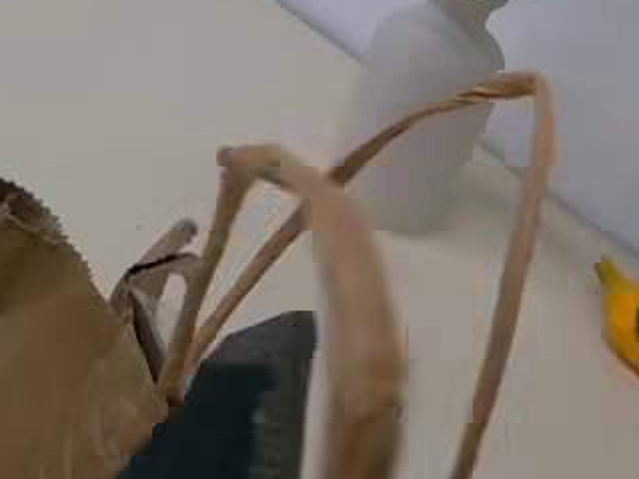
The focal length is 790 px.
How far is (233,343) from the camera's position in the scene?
0.09 m

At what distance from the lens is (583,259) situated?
0.52m

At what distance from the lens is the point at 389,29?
435mm

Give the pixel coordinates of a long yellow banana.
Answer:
[623, 311]

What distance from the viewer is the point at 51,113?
463mm

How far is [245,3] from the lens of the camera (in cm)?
70.6

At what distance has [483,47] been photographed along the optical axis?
423mm

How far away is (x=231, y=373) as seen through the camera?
0.08m

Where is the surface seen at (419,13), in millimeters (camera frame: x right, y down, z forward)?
(54, -121, 424)

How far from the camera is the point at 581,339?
0.44 meters

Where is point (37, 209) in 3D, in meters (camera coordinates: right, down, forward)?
(-0.056, -0.006, 0.166)
